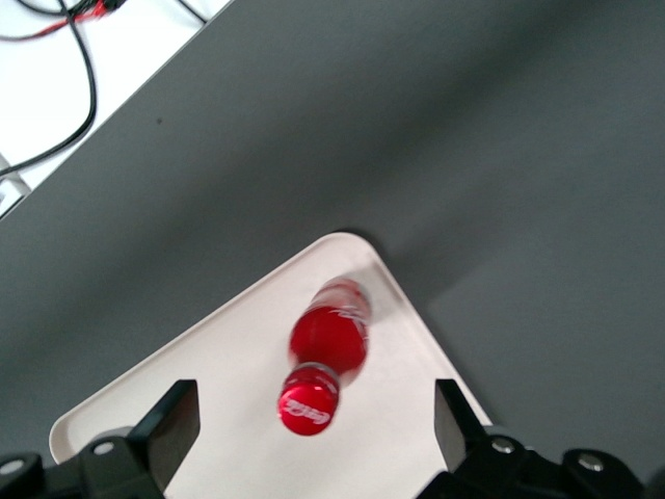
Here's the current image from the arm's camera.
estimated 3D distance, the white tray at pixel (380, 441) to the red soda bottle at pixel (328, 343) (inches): 7.2
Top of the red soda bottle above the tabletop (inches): 6.5
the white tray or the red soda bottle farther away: white tray
